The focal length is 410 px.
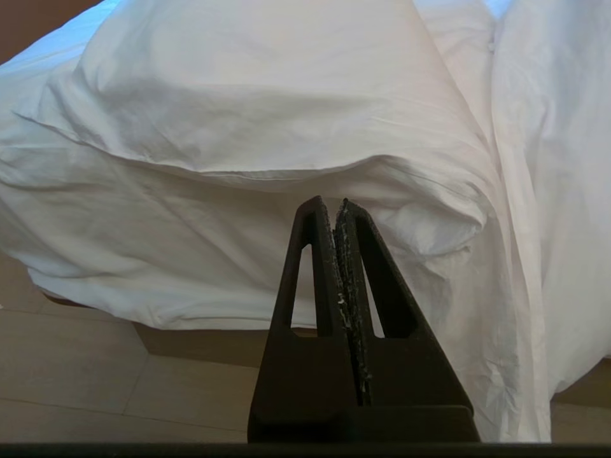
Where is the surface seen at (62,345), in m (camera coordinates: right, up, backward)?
(-0.540, -0.259, -0.896)

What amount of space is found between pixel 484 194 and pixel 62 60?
1.919 ft

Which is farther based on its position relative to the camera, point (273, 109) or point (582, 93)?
point (582, 93)

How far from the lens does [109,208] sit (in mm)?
519

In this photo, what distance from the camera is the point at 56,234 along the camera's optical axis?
0.562 metres

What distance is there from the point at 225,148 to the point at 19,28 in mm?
1718

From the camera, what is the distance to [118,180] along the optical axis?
19.12 inches

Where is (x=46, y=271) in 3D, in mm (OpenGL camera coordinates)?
(-389, -64, -608)

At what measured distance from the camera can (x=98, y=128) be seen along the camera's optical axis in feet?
1.481

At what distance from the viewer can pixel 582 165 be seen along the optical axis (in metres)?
0.368

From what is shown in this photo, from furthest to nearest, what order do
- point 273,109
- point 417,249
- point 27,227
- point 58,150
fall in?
point 27,227
point 58,150
point 273,109
point 417,249

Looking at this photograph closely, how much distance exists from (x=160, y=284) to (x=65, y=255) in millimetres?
138

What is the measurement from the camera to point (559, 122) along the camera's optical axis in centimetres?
39.3

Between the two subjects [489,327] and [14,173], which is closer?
[489,327]

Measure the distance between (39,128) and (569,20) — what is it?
668 mm

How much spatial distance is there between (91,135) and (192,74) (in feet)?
0.546

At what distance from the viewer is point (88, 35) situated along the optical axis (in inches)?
25.04

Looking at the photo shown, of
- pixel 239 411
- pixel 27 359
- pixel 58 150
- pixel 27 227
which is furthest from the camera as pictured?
pixel 27 359

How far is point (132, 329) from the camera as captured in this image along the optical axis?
3.024 ft

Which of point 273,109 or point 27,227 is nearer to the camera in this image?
point 273,109

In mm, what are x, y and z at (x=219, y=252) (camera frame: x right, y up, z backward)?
(-110, -30, -522)

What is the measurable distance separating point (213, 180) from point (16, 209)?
0.356m

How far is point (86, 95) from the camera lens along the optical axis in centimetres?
46.5
